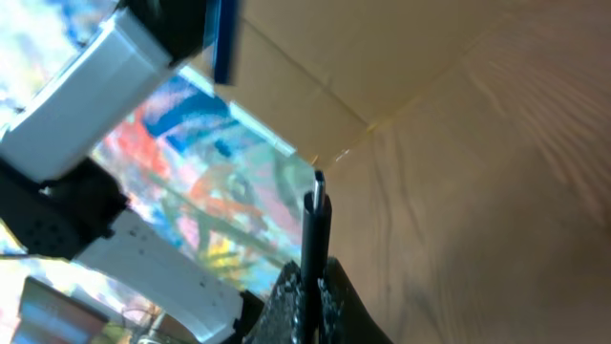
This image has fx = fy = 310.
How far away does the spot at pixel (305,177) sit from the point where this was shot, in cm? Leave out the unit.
96.6

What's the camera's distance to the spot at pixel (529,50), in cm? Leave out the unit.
51.0

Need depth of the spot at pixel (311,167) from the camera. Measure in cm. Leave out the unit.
93.5

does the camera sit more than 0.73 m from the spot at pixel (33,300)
yes

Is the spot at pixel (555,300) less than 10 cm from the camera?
no

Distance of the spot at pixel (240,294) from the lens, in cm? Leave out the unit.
42.6

